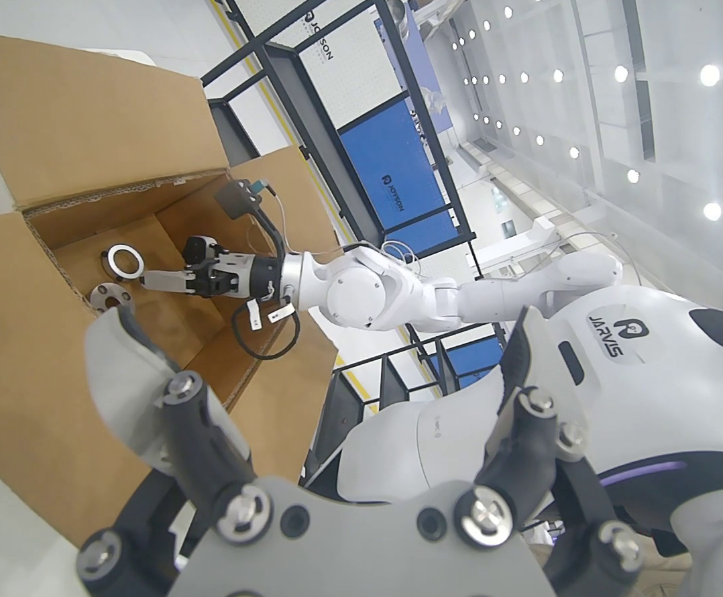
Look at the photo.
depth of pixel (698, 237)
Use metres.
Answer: 3.942 metres from the camera.
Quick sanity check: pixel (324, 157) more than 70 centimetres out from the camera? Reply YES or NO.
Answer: YES
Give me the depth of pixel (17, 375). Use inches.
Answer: About 6.6 inches from the camera.
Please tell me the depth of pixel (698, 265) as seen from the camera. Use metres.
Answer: Approximately 3.963 metres.
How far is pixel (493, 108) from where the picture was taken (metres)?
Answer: Its depth is about 6.250 metres.
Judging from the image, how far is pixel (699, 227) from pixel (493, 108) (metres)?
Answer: About 4.134 metres, straight-line.
